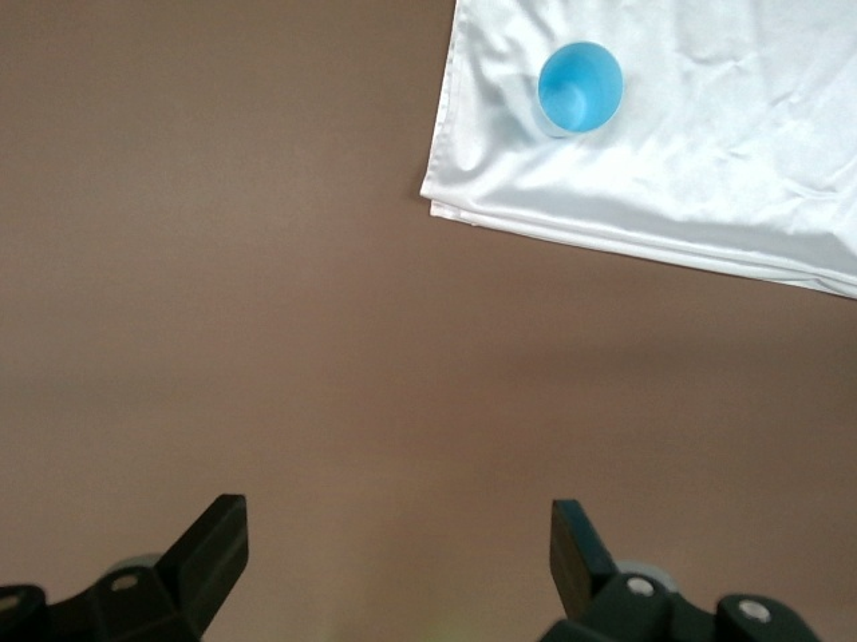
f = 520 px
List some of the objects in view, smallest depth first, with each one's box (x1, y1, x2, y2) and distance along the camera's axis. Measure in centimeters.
blue cup: [538, 41, 624, 136], 51.5 cm
white cloth: [422, 0, 857, 297], 53.5 cm

